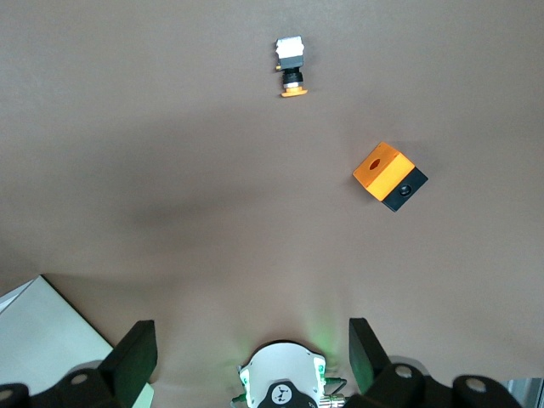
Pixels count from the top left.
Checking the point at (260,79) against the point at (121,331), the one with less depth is the point at (260,79).
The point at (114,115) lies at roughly 0.494 meters from the camera.
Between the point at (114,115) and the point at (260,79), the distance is 0.227 meters.
